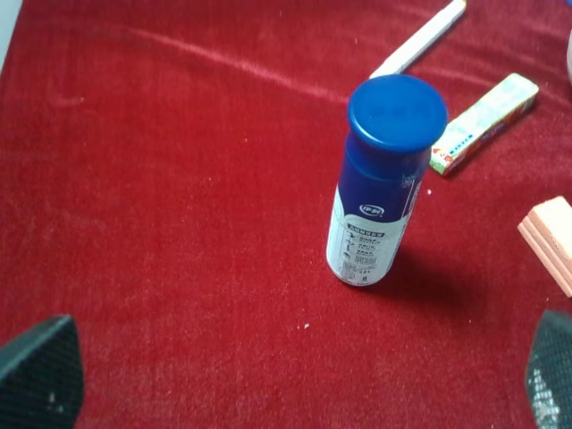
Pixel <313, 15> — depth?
Approx. 56.7 centimeters
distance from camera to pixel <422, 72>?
Approx. 52.6 centimeters
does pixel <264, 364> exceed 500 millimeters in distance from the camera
No
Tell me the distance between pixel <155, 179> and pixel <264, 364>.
Approx. 18.3 centimeters
